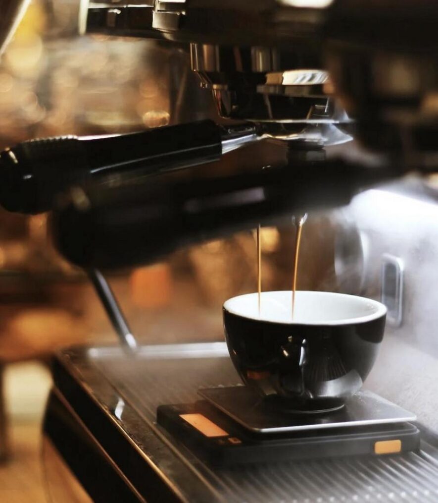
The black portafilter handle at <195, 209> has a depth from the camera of 22 inches.
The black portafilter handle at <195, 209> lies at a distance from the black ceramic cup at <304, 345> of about 5 inches.
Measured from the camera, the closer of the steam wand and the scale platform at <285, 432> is the scale platform.
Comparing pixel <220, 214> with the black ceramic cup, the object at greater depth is the black ceramic cup.
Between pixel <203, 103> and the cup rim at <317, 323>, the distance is 12 inches.
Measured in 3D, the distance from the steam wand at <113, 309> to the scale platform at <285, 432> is 11 inches.
